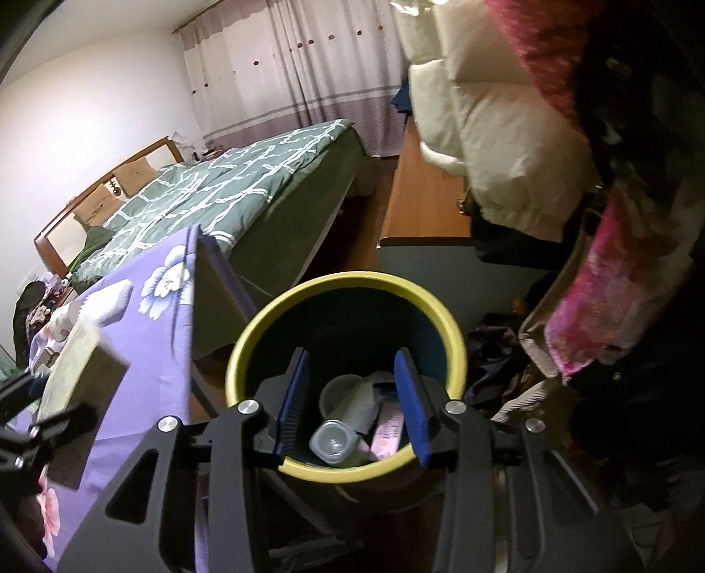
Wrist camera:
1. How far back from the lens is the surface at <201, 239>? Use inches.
~17.9 in
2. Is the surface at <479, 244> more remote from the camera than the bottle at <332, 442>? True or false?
True
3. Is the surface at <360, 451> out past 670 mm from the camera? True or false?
False
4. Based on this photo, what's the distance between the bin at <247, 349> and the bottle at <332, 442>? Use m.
~0.145 m
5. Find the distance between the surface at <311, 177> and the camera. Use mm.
~1236 mm
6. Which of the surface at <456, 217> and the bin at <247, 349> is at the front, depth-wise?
The bin at <247, 349>
